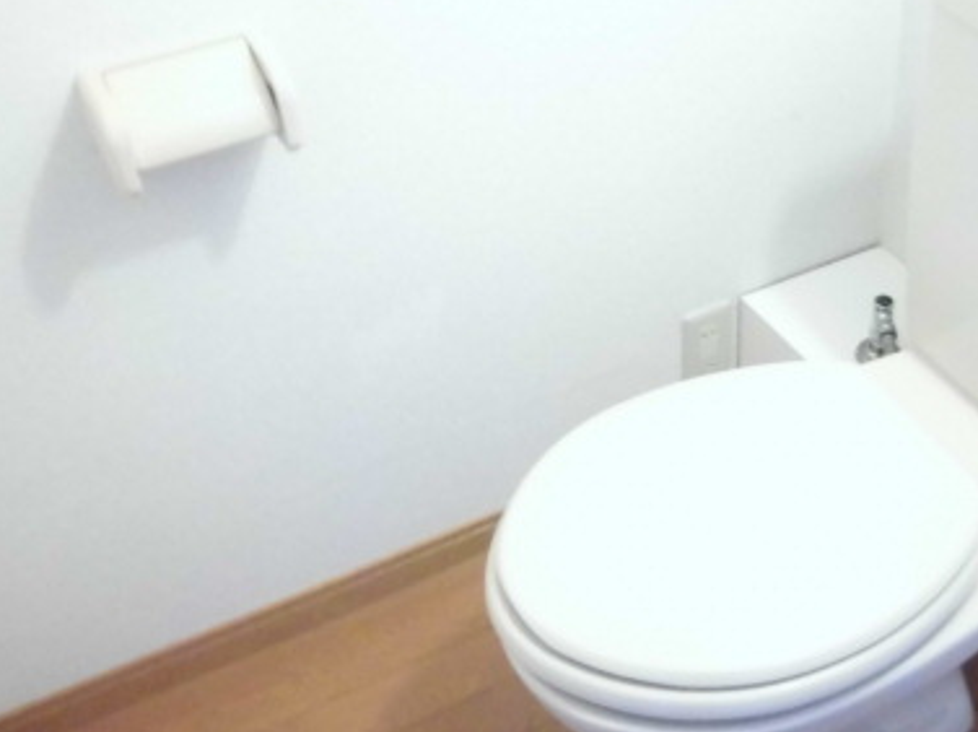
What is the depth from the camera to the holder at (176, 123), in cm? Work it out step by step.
Opposite edges: (94, 138), (287, 85)
Actual size across the view ≈ 16.9 cm
Size in the image = √((287 - 94)² + (138 - 85)²) = 200 px
Focal length ≈ 1250 px
Depth = focal length × actual size / size in the image = 1250 × 16.9 / 200 = 105.6 cm
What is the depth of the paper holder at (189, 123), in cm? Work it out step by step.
Opposite edges: (94, 138), (289, 84)
Actual size across the view ≈ 17.1 cm
Size in the image = √((289 - 94)² + (138 - 84)²) = 202 px
Depth = focal length × actual size / size in the image = 1250 × 17.1 / 202 = 105.8 cm
